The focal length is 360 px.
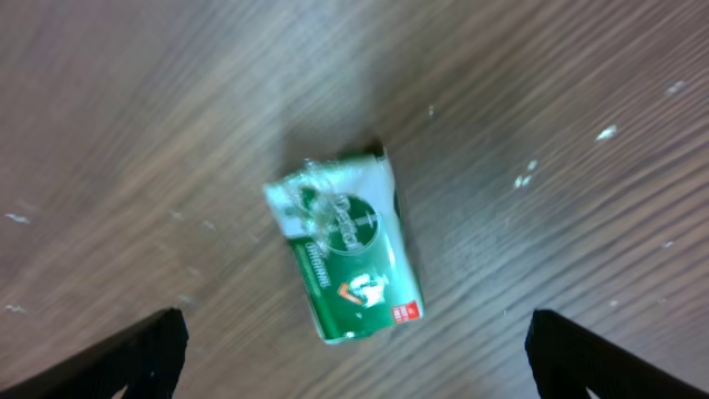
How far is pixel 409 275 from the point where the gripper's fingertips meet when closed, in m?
0.079

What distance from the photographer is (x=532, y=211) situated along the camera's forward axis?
18.3 centimetres

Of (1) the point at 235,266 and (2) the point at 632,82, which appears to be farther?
(1) the point at 235,266

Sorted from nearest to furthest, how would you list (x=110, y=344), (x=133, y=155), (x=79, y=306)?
(x=110, y=344), (x=133, y=155), (x=79, y=306)

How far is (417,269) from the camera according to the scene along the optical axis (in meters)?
0.197

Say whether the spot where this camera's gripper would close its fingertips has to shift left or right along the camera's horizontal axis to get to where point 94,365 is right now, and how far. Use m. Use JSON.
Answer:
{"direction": "left", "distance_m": 0.046}

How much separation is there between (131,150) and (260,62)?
81 millimetres

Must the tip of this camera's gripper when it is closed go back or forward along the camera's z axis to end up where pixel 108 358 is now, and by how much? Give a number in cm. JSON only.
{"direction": "back", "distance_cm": 2.7}

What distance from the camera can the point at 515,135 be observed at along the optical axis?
17.0 centimetres

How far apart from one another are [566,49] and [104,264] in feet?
0.860

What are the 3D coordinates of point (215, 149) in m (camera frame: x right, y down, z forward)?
(-0.068, -0.024, 0.178)

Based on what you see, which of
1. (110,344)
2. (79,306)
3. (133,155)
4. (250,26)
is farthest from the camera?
(79,306)

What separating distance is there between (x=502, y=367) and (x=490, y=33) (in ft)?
0.619

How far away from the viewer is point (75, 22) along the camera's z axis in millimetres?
161

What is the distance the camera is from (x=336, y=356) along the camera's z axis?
0.722 ft

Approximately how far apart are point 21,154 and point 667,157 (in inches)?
12.69

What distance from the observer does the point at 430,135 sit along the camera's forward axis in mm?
172

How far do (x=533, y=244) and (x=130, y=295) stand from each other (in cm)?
23.1

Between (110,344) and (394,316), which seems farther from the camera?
(394,316)

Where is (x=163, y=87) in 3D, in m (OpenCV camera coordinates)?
(-0.089, -0.053, 0.169)

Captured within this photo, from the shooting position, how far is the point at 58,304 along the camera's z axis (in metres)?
0.216

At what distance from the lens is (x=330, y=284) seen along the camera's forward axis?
0.167 m

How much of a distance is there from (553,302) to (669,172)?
0.284ft

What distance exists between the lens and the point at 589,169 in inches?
6.86

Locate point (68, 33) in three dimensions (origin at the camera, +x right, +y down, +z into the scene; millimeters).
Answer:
(-130, -75, 163)

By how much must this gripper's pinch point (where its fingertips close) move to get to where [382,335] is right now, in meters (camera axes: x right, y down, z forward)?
(0.019, 0.047, 0.118)

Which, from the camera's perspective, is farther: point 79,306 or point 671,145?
point 79,306
